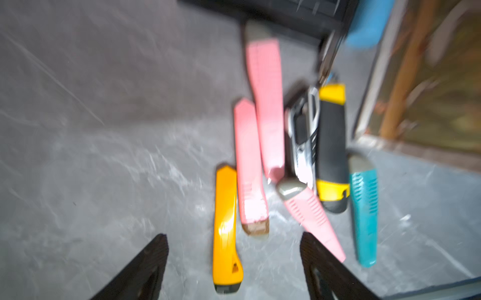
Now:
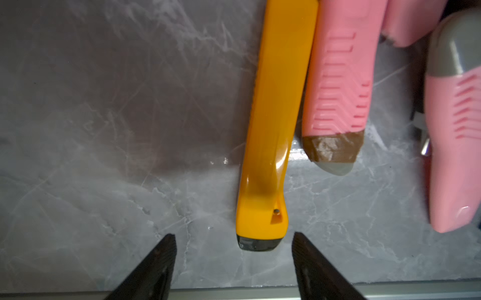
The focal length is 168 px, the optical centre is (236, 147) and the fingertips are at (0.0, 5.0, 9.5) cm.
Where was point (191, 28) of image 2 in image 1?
[185, 181]
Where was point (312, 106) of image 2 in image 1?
[242, 210]
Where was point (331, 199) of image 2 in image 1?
[267, 252]
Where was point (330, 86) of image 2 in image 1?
[247, 202]
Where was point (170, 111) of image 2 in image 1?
[175, 215]
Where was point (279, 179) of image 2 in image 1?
[233, 244]
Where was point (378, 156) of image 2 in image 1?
[285, 226]
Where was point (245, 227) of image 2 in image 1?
[218, 277]
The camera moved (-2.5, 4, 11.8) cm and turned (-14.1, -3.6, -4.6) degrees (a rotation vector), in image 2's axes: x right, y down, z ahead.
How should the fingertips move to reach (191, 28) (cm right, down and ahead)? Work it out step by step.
In image 1: (185, 181)
Lens distortion: small, but non-square pixels can throw off triangulation
Depth: about 8.6 cm
Right of the camera: about -2.3 cm
Down from the camera: about -5.7 cm
Offset = (right, down, depth) - fingertips = (-2.3, -5.7, 8.6) - (0.0, 5.0, 9.5) = (-2.3, -10.7, -0.9) cm
If I closed now, would that point be between the fingertips? no
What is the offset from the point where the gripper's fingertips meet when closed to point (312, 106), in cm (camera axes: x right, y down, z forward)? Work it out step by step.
In image 1: (242, 210)
Lens distortion: small
Without the rotation = (242, 210) rotated by (14.1, 3.6, 4.6) degrees = (249, 167)
Disparity in x = 249 - 312 = -63 px
Pixels from centre = 249 - 236 = 13 px
Depth = (focal length * move right - pixels from centre * move ahead) / disparity = (168 * (-2.5) - 13 * 11.8) / (-63) = (-420 - 153.4) / (-63) = -573.4 / (-63) = 9.1 cm
Right of the camera = (x - centre x) * depth / focal length = (312 - 236) * 9.1 / 168 = 4.1 cm
Down from the camera = (y - centre y) * depth / focal length = (106 - 147) * 9.1 / 168 = -2.2 cm
Offset = (right, down, depth) - fingertips = (4.1, -2.2, 9.1) - (0.0, 5.0, 9.5) = (4.1, -7.2, -0.4) cm
If I closed now, would that point be between the fingertips? no
